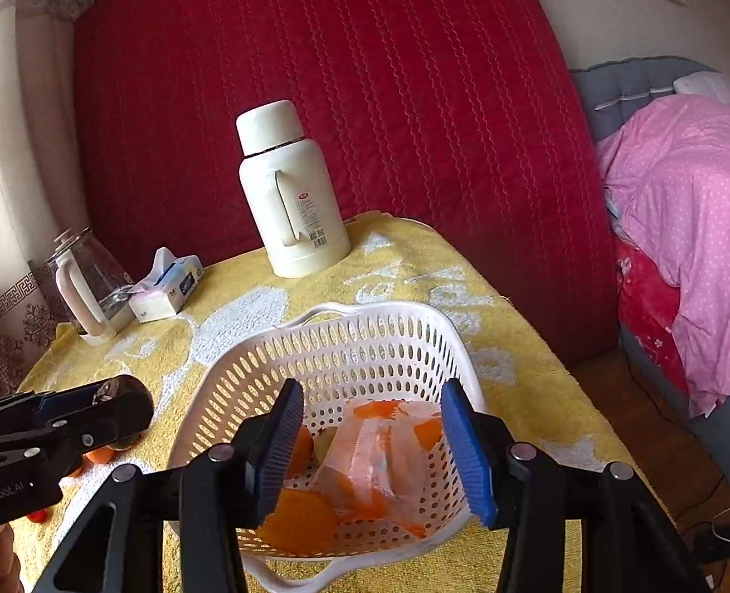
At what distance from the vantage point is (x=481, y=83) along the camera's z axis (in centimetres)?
83.4

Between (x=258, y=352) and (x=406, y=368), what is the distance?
0.106 m

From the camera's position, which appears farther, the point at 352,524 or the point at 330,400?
the point at 330,400

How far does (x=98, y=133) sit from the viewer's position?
0.857 metres

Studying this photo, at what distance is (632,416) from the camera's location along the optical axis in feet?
2.547

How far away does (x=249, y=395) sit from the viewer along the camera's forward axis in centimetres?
23.1

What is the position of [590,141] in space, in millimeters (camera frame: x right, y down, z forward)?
(728, -506, 851)

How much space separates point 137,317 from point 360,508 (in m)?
0.511

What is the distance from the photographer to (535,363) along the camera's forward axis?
24.3cm

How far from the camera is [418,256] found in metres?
0.442

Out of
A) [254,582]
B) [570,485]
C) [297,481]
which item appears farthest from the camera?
[297,481]

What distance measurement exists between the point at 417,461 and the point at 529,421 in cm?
9.2

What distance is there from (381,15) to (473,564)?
1.195 m

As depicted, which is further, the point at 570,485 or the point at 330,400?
the point at 330,400

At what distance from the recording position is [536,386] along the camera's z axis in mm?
223

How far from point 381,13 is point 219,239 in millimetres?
875

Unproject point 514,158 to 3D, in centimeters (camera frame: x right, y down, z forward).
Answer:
(43.8, -40.6, 88.2)

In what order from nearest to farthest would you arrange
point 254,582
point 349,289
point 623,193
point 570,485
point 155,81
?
1. point 570,485
2. point 254,582
3. point 349,289
4. point 155,81
5. point 623,193

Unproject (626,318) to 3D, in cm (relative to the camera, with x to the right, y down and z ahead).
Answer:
(89.4, 7.3, 92.1)

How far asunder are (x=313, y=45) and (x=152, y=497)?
1.106m

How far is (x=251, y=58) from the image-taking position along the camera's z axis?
2.697 feet

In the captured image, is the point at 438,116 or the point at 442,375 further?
the point at 438,116

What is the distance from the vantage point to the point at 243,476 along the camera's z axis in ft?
0.239
